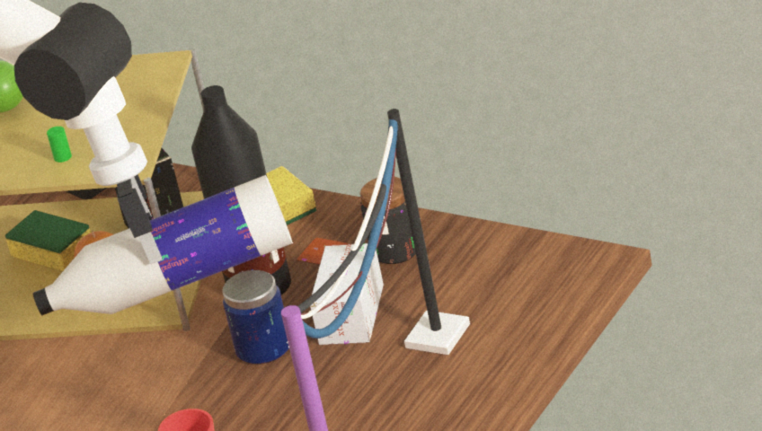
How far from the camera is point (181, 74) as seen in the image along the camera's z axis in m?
3.665

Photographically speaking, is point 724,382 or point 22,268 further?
point 724,382

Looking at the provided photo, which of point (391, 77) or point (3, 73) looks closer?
point (3, 73)

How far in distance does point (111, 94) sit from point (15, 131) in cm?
51.4

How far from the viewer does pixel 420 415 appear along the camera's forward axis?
3.358 meters

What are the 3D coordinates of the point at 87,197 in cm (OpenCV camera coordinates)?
(-42.3, -2.5, 389.5)

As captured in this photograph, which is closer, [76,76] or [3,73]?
[76,76]

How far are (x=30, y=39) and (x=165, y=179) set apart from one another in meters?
0.646

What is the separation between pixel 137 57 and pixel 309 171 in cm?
134.0

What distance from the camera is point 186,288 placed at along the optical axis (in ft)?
12.004

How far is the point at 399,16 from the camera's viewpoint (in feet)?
17.919

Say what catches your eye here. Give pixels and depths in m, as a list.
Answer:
- bottle (181,248): 3.198 m
- box (365,304): 3.488 m

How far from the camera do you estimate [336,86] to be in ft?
17.317

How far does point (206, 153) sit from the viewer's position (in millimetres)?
3491

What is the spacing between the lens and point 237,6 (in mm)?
5610

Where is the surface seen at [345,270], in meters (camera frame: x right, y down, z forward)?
(-0.042, 0.066, 3.228)

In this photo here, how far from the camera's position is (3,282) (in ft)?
12.296

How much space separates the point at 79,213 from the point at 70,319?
258 mm
